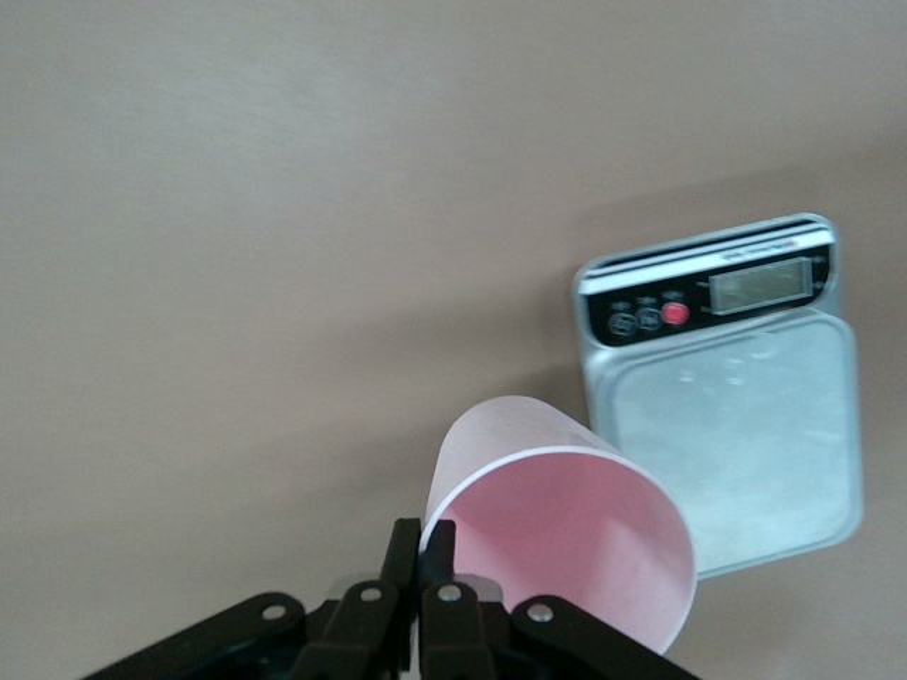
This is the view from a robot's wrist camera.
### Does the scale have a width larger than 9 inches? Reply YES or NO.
NO

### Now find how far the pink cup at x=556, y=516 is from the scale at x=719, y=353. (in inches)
Around 5.2 inches

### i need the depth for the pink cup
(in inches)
Around 9.3 inches

